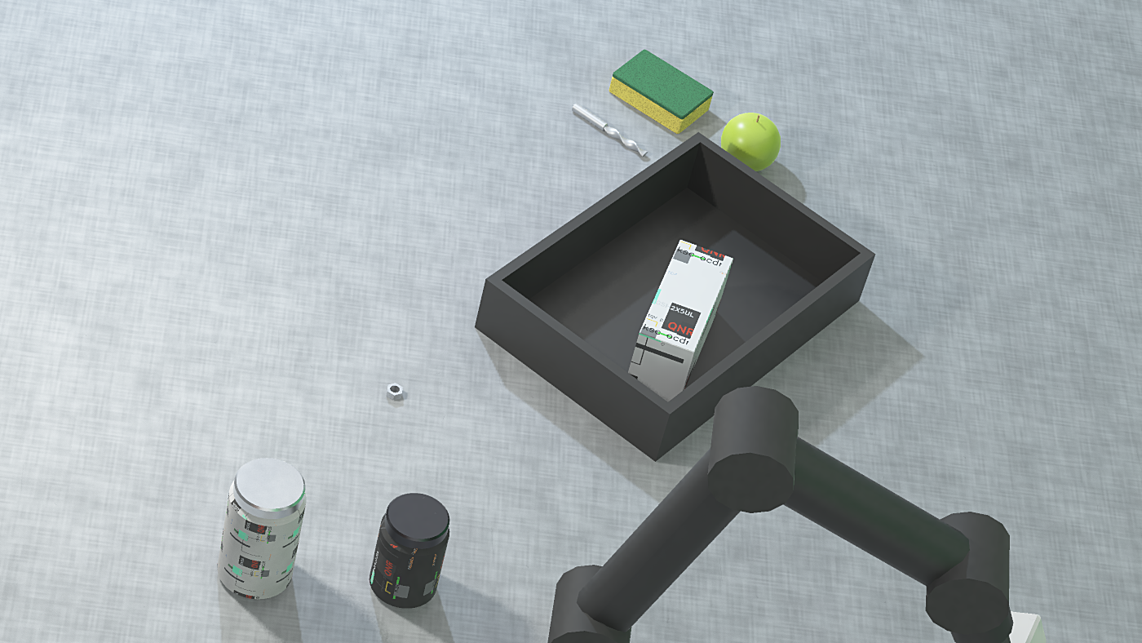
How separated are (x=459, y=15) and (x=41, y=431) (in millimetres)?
870

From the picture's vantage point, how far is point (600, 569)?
2.865 m

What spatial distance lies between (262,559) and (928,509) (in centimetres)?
75.3

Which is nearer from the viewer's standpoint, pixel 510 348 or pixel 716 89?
pixel 510 348

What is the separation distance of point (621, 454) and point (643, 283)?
0.265 metres

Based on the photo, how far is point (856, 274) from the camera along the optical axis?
11.392 ft

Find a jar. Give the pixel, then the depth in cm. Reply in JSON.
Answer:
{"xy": [262, 529], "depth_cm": 298.2}

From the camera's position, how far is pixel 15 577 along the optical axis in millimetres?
3027

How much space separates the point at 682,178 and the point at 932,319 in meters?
0.332

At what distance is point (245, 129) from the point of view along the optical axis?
354.8 centimetres

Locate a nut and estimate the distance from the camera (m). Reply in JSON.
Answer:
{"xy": [396, 388], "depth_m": 3.296}

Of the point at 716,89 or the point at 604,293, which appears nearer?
the point at 604,293

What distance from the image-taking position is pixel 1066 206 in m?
3.721

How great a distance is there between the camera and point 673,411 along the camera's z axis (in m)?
3.249

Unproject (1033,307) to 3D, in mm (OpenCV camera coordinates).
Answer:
(536, -17, 3582)

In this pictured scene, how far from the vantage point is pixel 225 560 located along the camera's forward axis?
304.0cm

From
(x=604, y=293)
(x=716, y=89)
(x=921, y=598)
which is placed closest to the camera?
(x=921, y=598)

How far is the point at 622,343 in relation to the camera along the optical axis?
11.190 feet

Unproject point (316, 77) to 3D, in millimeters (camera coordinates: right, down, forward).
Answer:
(-300, -287, 3635)
